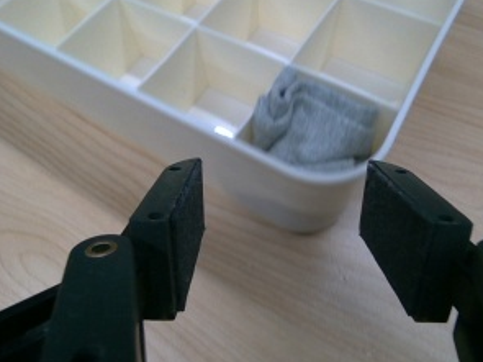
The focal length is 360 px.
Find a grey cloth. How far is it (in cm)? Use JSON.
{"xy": [315, 130], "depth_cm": 16.8}
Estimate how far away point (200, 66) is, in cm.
21.1
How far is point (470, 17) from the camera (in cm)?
25.3
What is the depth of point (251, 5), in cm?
22.9
